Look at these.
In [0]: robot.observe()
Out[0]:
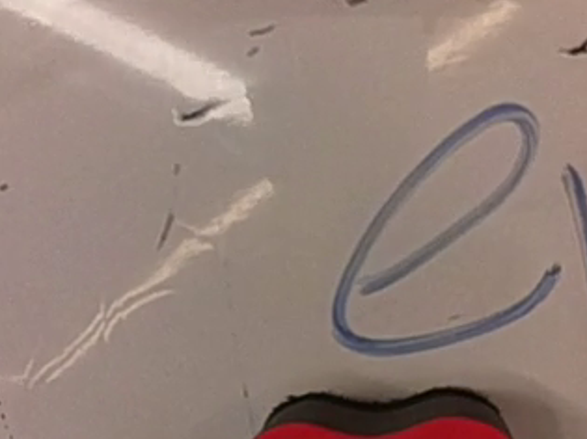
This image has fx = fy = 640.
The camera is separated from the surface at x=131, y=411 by 0.098 m.
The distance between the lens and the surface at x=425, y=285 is 0.087 m.
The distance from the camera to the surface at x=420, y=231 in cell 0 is 0.086 m.
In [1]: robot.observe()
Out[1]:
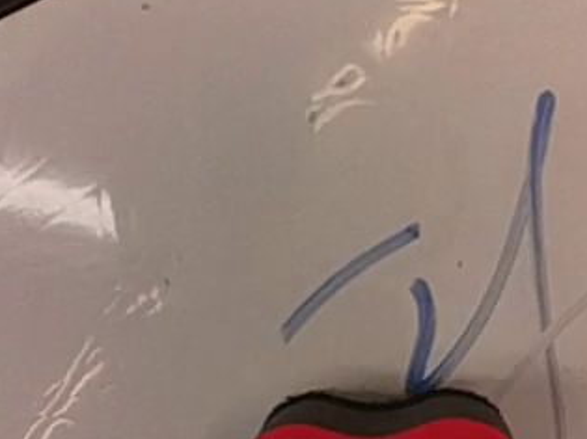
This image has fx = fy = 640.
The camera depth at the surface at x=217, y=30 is 0.085 m.
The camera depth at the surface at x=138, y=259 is 0.090 m.
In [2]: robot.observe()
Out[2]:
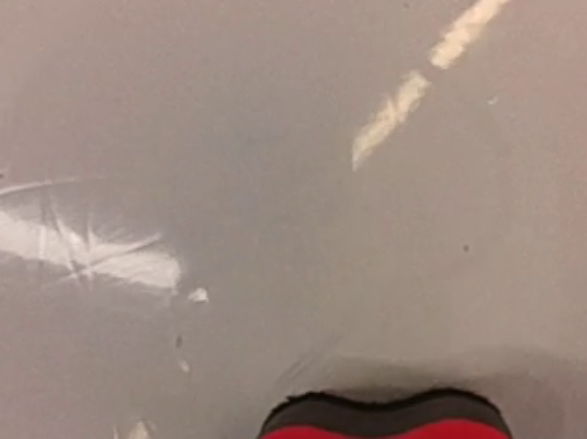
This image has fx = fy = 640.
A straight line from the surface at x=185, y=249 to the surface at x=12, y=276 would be 0.028 m long.
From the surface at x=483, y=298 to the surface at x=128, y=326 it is 0.053 m.
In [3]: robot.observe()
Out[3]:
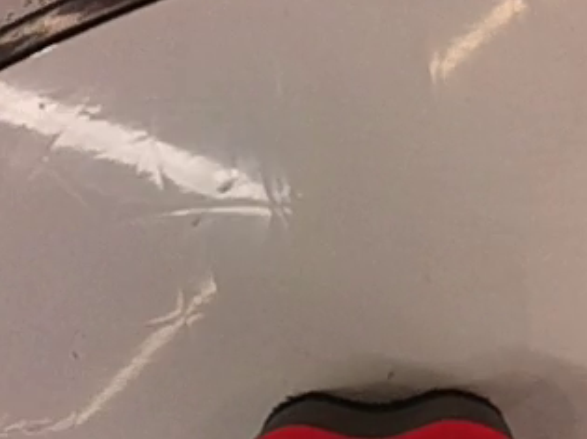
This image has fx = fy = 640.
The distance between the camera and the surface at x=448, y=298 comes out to 0.087 m.
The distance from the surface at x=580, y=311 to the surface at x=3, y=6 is 0.497 m.
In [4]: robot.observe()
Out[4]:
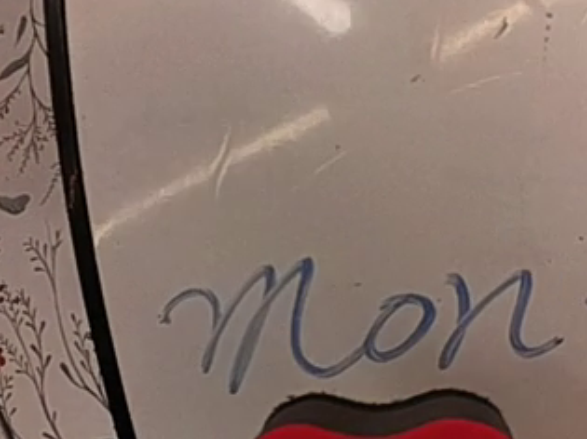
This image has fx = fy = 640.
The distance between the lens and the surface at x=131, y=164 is 0.149 m.
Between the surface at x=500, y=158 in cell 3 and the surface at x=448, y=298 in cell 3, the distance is 0.021 m.
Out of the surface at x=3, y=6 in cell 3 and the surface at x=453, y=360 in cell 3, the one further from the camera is the surface at x=3, y=6 in cell 3.
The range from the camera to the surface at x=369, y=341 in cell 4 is 0.154 m.
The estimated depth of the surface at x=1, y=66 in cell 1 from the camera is 0.084 m.
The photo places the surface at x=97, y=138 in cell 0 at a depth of 0.090 m.
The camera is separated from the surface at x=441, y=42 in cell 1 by 0.088 m.
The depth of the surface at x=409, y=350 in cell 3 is 0.090 m.
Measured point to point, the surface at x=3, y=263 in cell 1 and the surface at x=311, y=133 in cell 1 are 0.049 m apart.
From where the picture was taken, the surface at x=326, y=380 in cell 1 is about 0.094 m away.
